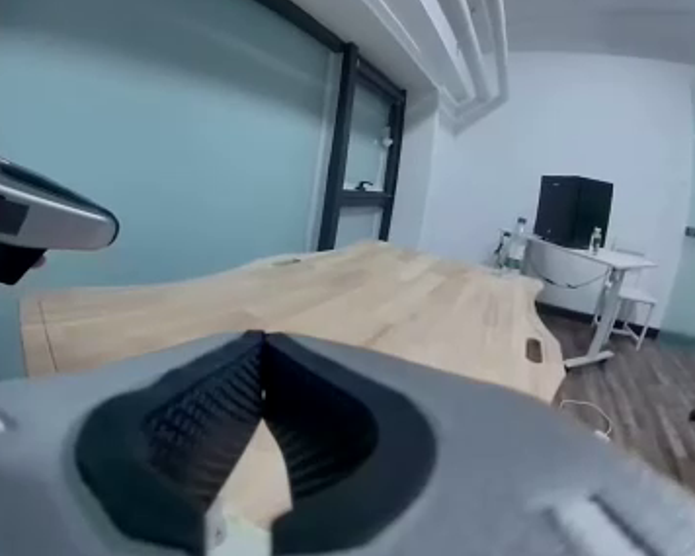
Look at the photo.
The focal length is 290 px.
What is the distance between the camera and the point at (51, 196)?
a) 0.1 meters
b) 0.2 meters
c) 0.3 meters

a) 0.1 meters

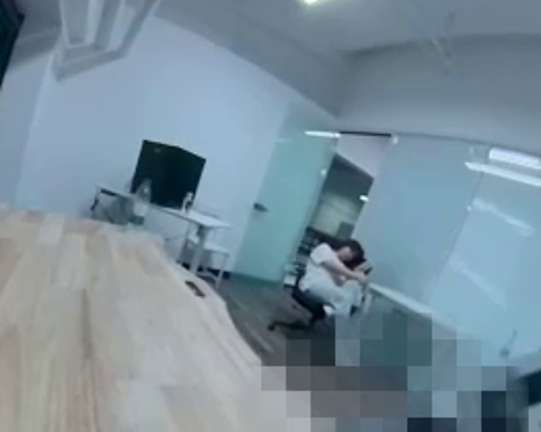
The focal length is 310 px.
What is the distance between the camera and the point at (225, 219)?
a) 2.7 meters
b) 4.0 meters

b) 4.0 meters

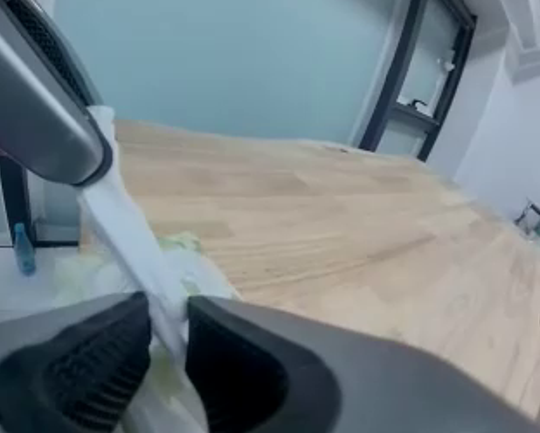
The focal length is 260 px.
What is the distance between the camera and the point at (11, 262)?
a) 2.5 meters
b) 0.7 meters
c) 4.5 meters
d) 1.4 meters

b) 0.7 meters

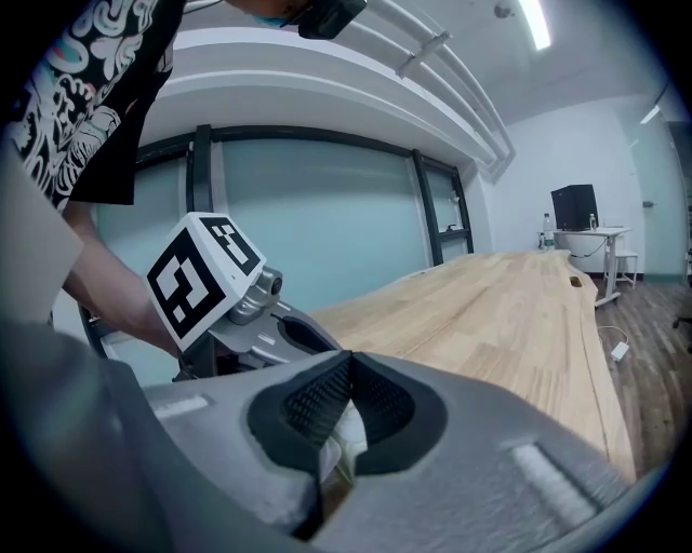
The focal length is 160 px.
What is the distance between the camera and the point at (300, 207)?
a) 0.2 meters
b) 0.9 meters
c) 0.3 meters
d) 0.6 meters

b) 0.9 meters

